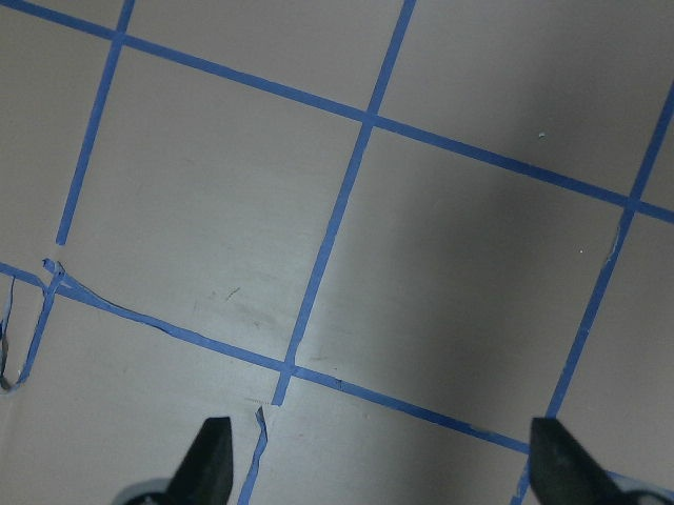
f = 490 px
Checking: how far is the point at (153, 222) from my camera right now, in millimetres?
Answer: 449 millimetres
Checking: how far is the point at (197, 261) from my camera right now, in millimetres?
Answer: 450 millimetres
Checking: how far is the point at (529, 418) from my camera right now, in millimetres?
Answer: 444 millimetres
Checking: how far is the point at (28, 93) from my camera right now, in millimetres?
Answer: 446 millimetres
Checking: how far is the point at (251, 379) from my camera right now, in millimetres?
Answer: 456 millimetres
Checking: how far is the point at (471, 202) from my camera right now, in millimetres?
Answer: 432 millimetres
